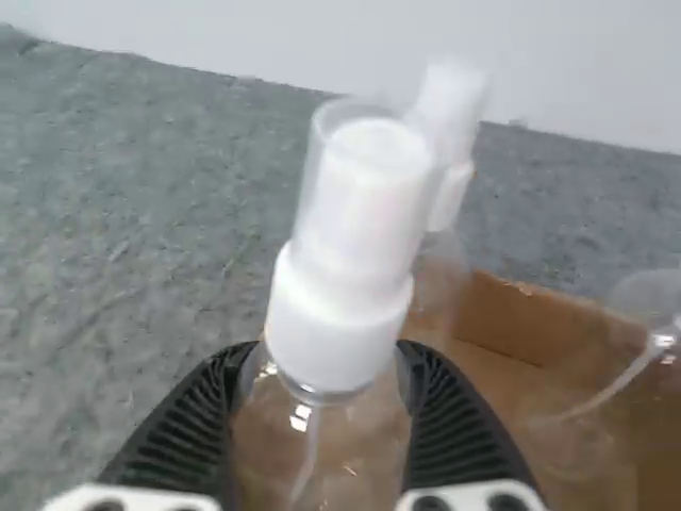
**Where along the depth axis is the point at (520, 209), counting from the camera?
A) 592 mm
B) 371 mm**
B)

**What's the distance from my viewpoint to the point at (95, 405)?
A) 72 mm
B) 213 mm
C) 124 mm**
B)

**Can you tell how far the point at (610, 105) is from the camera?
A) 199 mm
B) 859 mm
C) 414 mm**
C)

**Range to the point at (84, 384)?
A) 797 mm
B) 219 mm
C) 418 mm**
B)

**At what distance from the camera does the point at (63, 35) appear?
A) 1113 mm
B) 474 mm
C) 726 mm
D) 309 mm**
B)

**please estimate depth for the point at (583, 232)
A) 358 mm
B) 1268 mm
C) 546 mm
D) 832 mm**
A)

